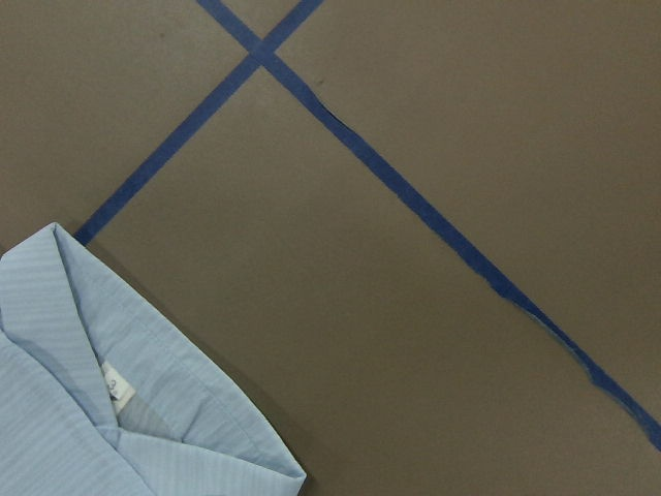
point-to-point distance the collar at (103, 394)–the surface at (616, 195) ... 12.0 in.
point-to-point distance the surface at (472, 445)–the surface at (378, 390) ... 2.2 in.
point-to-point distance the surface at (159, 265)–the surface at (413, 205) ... 5.8 in.
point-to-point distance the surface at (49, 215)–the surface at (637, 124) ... 13.2 in.
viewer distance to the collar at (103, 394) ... 10.7 in.
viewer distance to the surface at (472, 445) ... 10.0 in.
